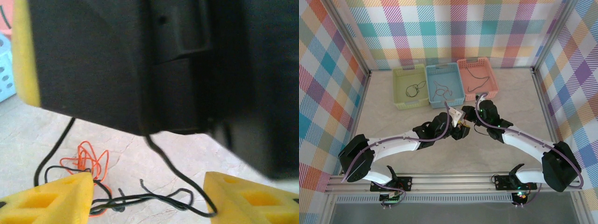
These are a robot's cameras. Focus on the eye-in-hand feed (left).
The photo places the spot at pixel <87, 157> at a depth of 24.2 cm.
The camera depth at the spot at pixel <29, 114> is 25.3 cm.
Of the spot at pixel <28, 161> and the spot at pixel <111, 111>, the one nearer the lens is the spot at pixel <111, 111>.
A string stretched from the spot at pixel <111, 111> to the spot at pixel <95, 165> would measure 21.1 cm.
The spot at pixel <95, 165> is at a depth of 23.9 cm.
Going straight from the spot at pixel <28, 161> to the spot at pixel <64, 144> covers 4.4 cm.
